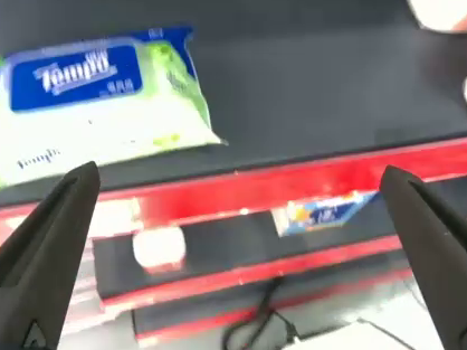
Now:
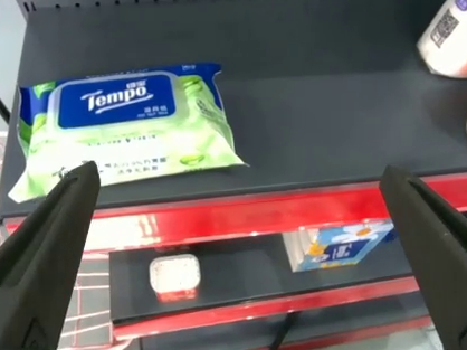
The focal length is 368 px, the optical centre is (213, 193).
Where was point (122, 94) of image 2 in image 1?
[81, 69]
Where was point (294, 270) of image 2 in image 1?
[280, 235]
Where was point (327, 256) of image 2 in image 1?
[313, 220]
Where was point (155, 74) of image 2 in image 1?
[118, 44]
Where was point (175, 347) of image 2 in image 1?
[166, 311]
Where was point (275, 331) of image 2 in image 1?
[264, 289]
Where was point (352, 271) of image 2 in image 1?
[338, 232]
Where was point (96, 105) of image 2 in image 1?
[52, 82]
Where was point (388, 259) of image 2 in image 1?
[373, 220]
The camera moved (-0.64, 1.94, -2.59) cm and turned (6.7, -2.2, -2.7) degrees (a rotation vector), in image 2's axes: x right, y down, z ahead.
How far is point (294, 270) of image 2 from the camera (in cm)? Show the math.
In image 1: (280, 235)
Lens distortion: small
With the camera's turn undone = (280, 235) rotated by (-6.7, 2.2, 2.7) degrees = (293, 283)
Parallax in y = 283 − 270 = 13 px
Pixels from centre = 283 − 193 = 90 px
Depth = (focal length × move down − pixels from centre × move ahead) ÷ parallax = (368 × 1.94 − 90 × (-2.59)) ÷ 13 = (713.92 − (-233.1)) ÷ 13 = 947.02 ÷ 13 = 72.8 cm
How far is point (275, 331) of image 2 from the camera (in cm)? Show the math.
In image 1: (264, 289)
Lens distortion: small
With the camera's turn undone = (264, 289) rotated by (-6.7, 2.2, 2.7) degrees = (275, 340)
Parallax in y = 340 − 331 = 9 px, too small to triangulate
Depth ≈ 108.7 cm
